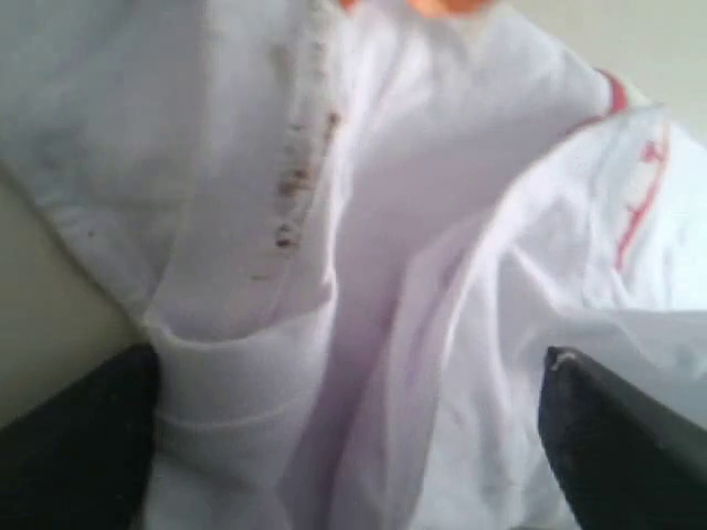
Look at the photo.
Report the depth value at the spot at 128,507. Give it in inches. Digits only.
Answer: 4.2
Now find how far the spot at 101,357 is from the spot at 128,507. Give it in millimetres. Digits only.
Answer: 31
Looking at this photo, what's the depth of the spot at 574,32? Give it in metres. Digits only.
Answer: 0.248
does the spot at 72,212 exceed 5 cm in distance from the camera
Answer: Yes.
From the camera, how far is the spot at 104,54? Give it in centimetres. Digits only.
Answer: 12.0
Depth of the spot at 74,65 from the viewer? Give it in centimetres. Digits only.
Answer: 11.6
